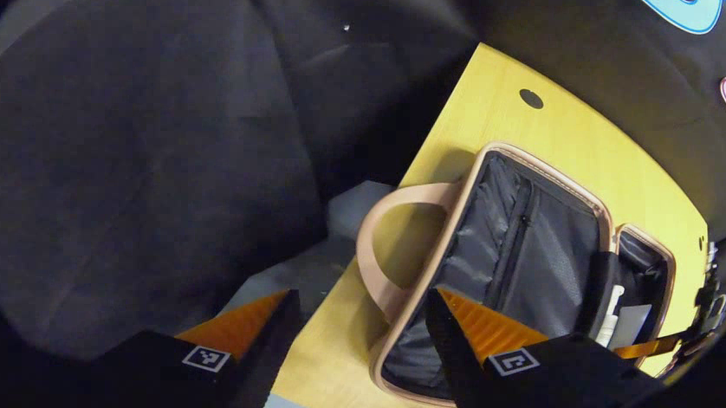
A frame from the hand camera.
Tell me which of pixel <513, 288> and the case handle @ <385, 243> is more distant from the lens.
Answer:
the case handle @ <385, 243>
Work out whether pixel <419, 45> or pixel <449, 295> is the more distant one.
Answer:
pixel <419, 45>
What is the distance between pixel <395, 301> and the case handle @ <385, 243>, measured point to point? Report lengths in centimeters.
Answer:
8.2 cm
Distance from camera to pixel <449, 325>: does it exceed 24 cm?
Answer:
no
How far does pixel <513, 288> sit from pixel <449, 325>? Report lengths in centimeters.
Answer:
16.8 cm
Let me know the depth of pixel <598, 277>. Report lengths in centimeters.
Answer:
23.1 cm
Which sits further from the lens, pixel <395, 301> or pixel <261, 40>?
Answer:
pixel <261, 40>
